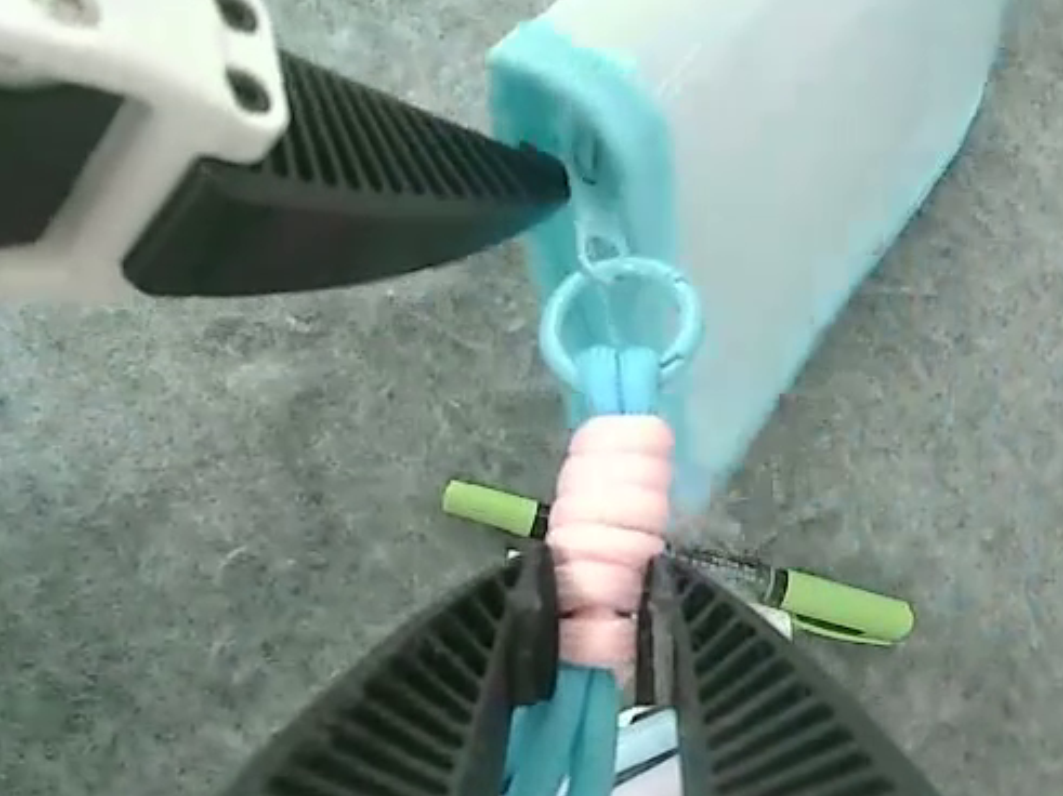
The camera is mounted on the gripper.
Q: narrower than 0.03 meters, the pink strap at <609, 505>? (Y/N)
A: Y.
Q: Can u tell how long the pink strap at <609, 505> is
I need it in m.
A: Around 0.035 meters long.
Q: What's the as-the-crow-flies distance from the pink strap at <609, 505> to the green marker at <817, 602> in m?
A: roughly 0.165 meters
